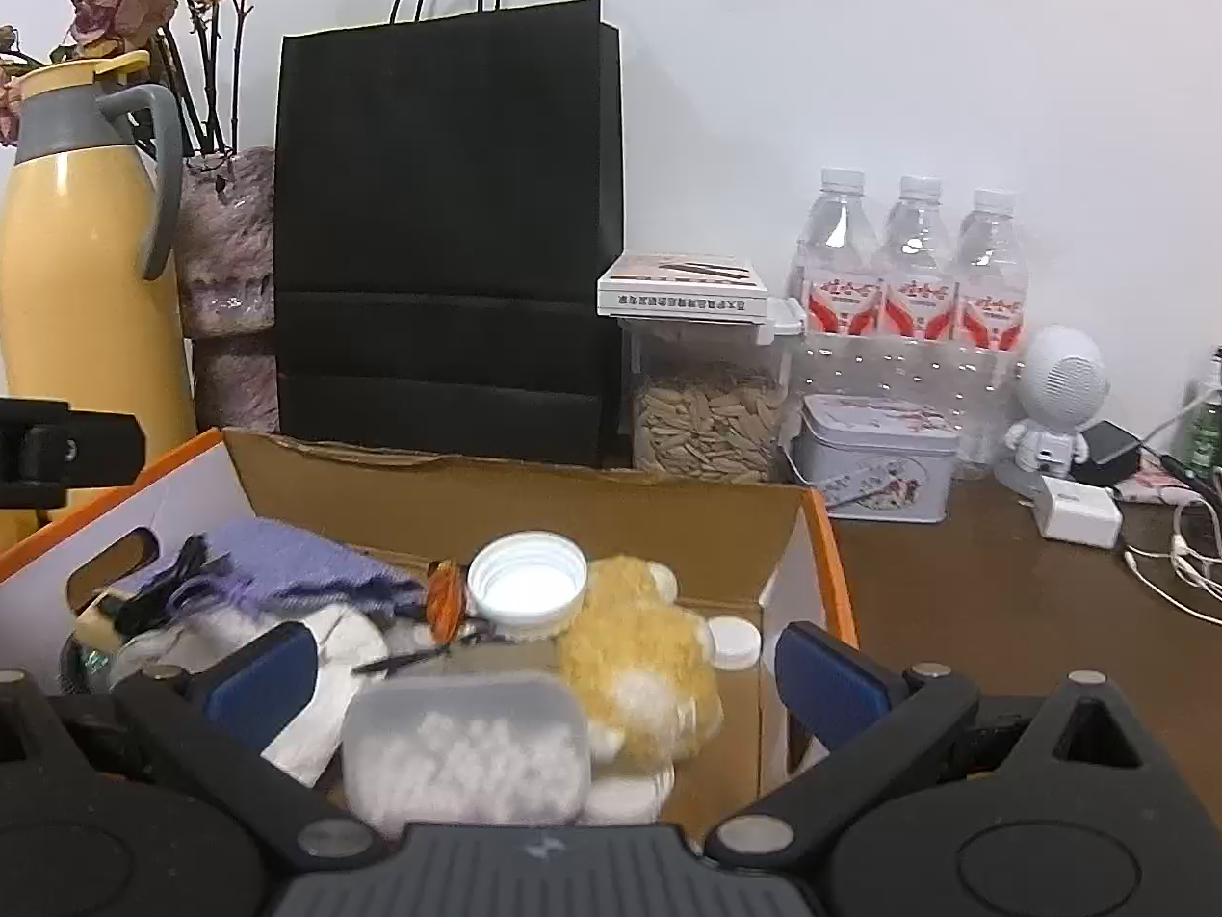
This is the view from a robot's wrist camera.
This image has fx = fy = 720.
spatial distance the yellow plush toy at pixel x=638, y=676 to the white lid at pixel x=528, y=580 (inches): 2.1
deeper object, the purple knitted cloth at pixel x=301, y=565 vs the seed jar at pixel x=706, y=406: seed jar
foreground pick, the black paper bag at pixel x=446, y=233 vs the white lid at pixel x=528, y=580: white lid
camera depth of the yellow thermos at pixel x=80, y=320 (inches): 15.0
the yellow plush toy at pixel x=638, y=676 compared to the tin at pixel x=880, y=449, nearer: yellow plush toy
